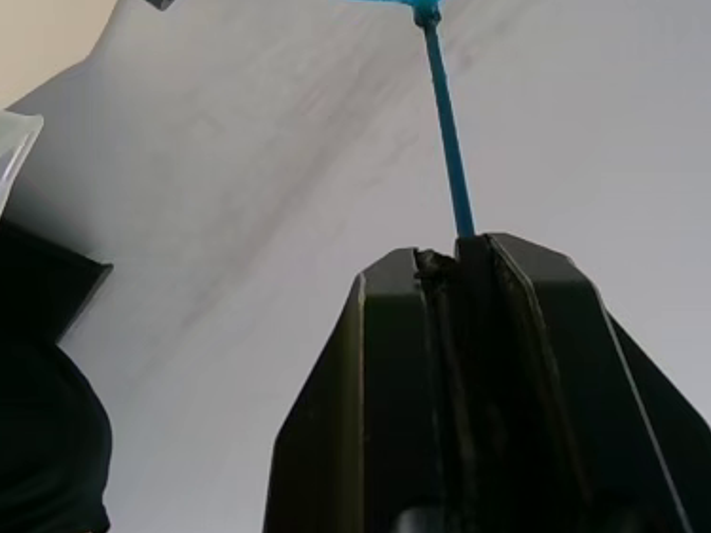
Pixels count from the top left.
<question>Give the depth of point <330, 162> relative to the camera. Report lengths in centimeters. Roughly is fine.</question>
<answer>~75 cm</answer>
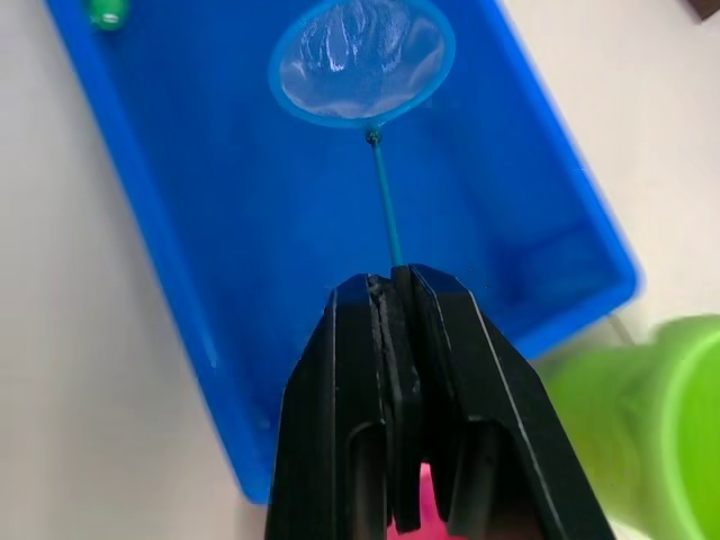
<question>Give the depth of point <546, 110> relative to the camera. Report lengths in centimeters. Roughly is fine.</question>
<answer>~20 cm</answer>
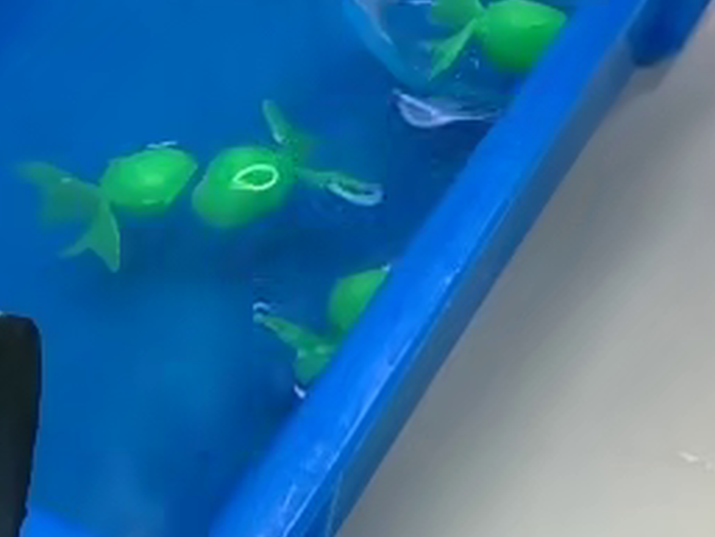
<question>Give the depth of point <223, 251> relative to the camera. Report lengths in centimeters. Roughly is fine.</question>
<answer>~24 cm</answer>
